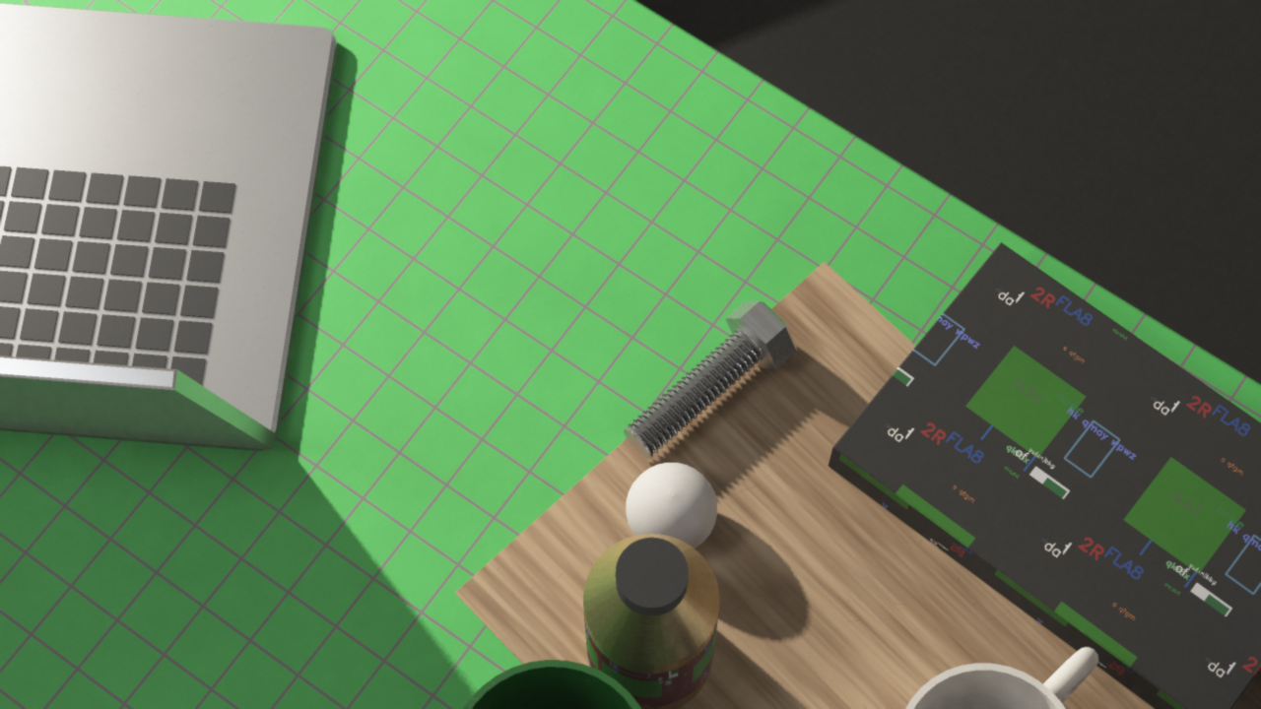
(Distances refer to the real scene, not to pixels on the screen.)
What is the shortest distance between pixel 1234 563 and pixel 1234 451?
55mm

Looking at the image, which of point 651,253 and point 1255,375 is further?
point 1255,375

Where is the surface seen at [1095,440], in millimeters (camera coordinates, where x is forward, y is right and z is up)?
(1037, 218, -40)

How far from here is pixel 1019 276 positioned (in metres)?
1.068

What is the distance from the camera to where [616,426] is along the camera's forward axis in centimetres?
107.1

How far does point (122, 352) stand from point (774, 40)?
106.4cm

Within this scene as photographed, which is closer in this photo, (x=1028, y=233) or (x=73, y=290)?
(x=73, y=290)

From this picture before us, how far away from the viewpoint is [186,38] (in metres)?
1.139

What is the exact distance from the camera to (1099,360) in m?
1.052

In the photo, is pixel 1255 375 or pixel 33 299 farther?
pixel 1255 375

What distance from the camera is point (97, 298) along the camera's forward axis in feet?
3.554

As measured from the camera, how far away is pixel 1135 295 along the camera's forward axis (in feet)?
6.330

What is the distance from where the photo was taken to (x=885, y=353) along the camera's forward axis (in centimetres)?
108.4

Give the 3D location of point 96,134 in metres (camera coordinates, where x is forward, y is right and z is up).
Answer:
(1.118, -0.271, 0.111)

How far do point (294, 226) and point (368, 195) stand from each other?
4.4cm

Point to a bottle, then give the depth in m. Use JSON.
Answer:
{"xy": [652, 618], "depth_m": 0.916}

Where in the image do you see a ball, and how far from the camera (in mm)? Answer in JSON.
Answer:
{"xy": [672, 503], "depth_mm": 1011}

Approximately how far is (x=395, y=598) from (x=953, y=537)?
10.32 inches

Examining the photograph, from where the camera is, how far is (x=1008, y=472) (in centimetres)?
103.1
